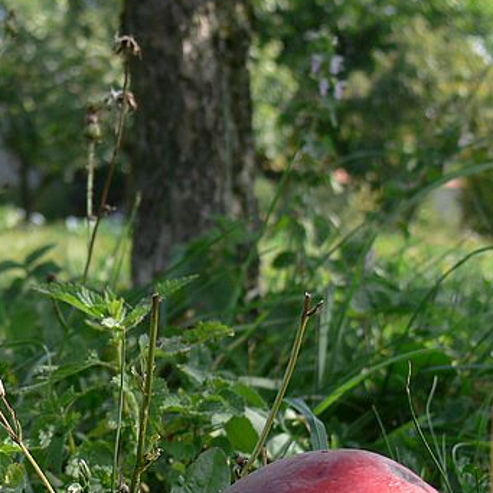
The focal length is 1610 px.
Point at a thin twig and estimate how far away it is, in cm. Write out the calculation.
Pixel: (121, 121)
Endpoints: (87, 280), (130, 35)
Apparent size = √((130 - 87)² + (280 - 35)²) = 249 px
Physical size ≈ 8.9 cm
Depth = focal length · physical size / apparent size = 1610 · 8.9 / 249 = 57.5 cm
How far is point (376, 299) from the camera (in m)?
0.74
